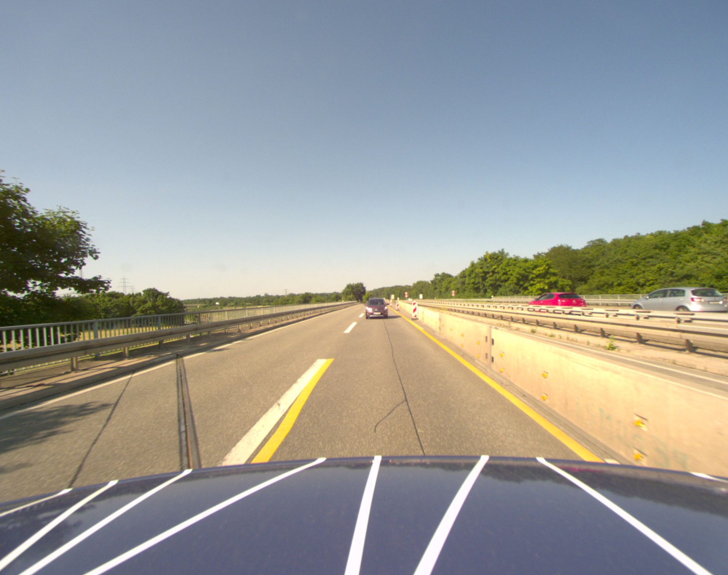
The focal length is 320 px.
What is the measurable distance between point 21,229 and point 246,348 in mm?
6496

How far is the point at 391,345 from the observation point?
1073 centimetres

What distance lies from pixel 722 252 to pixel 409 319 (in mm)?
40874

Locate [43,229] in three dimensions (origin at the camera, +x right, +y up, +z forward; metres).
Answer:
(-8.93, 1.60, 9.36)

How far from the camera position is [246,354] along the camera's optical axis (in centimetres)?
962

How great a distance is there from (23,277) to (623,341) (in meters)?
17.2

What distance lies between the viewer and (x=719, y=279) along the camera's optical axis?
31.7m

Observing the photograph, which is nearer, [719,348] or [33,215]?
[719,348]

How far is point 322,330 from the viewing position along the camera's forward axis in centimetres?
1618

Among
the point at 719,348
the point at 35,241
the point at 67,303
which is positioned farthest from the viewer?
the point at 67,303

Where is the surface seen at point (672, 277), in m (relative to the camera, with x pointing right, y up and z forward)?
(39.53, 1.20, 38.62)

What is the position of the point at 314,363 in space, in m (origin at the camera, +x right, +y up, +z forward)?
(-1.24, -1.94, 8.09)

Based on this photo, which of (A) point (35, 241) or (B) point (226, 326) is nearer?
(A) point (35, 241)

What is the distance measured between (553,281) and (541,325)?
144 ft

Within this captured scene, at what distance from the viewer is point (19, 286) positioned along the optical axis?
876 centimetres

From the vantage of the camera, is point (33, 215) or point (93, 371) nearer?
point (93, 371)

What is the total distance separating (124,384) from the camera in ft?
21.5

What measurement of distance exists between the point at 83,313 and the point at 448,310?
26.4 meters

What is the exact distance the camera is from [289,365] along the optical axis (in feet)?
26.1

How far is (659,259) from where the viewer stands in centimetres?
4758

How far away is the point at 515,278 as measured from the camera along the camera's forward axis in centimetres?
5699

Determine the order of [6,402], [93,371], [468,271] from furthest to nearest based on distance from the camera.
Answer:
[468,271] > [93,371] > [6,402]

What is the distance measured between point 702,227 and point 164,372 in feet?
198
